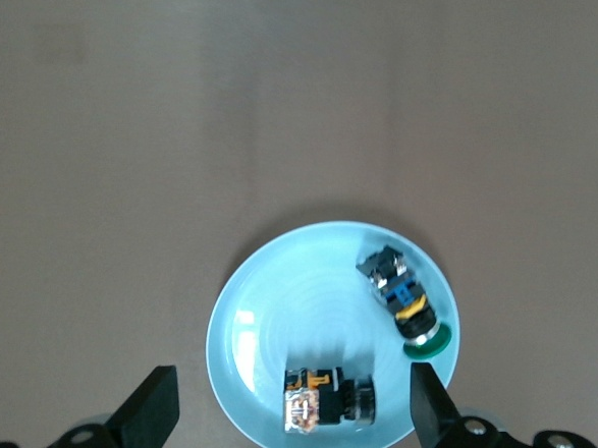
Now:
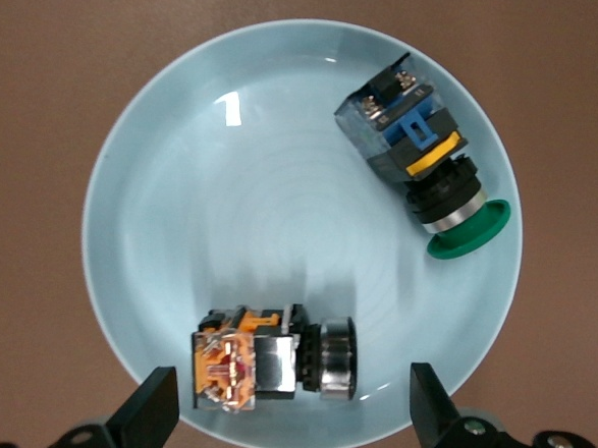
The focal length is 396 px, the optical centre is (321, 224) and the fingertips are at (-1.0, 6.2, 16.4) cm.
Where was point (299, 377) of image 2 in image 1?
[343, 412]
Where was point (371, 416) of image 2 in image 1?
[379, 436]
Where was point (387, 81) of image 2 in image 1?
[389, 269]
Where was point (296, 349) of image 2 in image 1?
[342, 398]
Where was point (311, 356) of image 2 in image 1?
[350, 401]
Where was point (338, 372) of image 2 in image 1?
[366, 413]
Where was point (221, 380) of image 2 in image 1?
[298, 416]
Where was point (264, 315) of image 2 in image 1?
[319, 374]
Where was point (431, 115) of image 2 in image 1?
[411, 284]
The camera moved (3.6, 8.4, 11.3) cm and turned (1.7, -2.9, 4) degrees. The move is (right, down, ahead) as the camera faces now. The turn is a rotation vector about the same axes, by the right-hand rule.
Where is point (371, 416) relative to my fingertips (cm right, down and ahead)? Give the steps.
Same point in image 1: (379, 436)
Lens distortion: too large to triangulate
Depth by eye: about 18.5 cm
Right of the camera = (x - centre x) * depth / focal length = (371 - 321) * 18.5 / 396 = 2.3 cm
Down from the camera = (y - centre y) * depth / focal length = (416 - 224) * 18.5 / 396 = 9.0 cm
Offset = (right, down, depth) - fingertips = (2.3, 9.0, 18.5) - (-1.0, 6.2, 16.4) = (3.3, 2.8, 2.1) cm
Is that point where the fingertips would close? no
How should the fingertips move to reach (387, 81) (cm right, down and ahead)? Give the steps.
Same point in image 1: (389, 269)
Lens distortion: small
Corrected for the turn = (389, 269) rotated by (-1.7, 2.9, -4) degrees = (414, 276)
Shift in y = 276 - 81 = 195 px
Pixels from centre = 276 - 224 = 52 px
Depth = (focal length * move down - pixels from centre * move ahead) / shift = (396 * 8.4 - 52 * 11.3) / 195 = (3326.4 - 587.6) / 195 = 2738.8 / 195 = 14.0 cm
Right of the camera = (x - centre x) * depth / focal length = (387 - 321) * 14.0 / 396 = 2.3 cm
Down from the camera = (y - centre y) * depth / focal length = (81 - 224) * 14.0 / 396 = -5.1 cm
Offset = (right, down, depth) - fingertips = (2.3, -5.1, 14.0) - (-1.0, 6.2, 16.4) = (3.3, -11.3, -2.4) cm
Is that point where the fingertips would close? no
